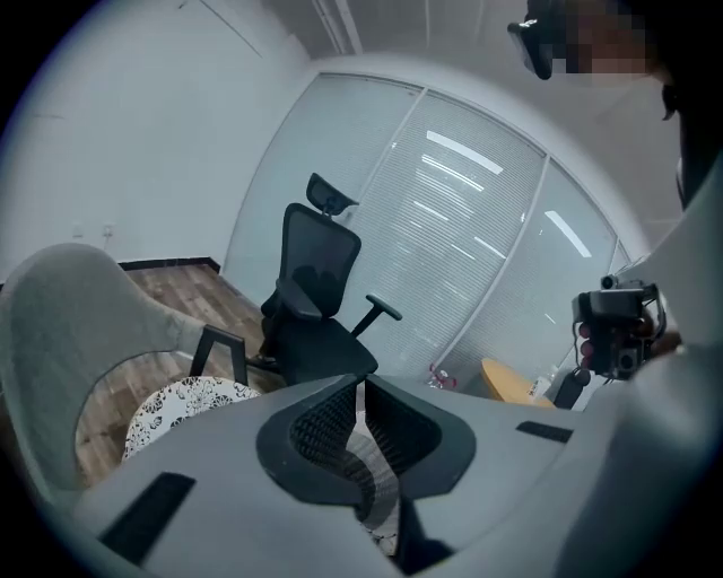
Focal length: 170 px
Question: How much distance separates the camera from the spot at [403, 317] (mm)?
Answer: 1215 millimeters

Question: Find the distance between the spot at [308, 164] and the camera. (Unit: mm)
Answer: 1187 millimeters

Question: How far is the spot at [347, 141] from me, looking through this camera (mm)?
Answer: 1090 millimeters

Question: Under 500 millimeters from the camera, the spot at [281, 358]? Reply YES or NO.
Answer: NO

Question: In this picture, how far from the camera is the spot at [444, 268] (mm)?
Answer: 1086 millimeters

Question: What's the camera's distance to the spot at [253, 338] (mm)?
Answer: 1159 millimeters

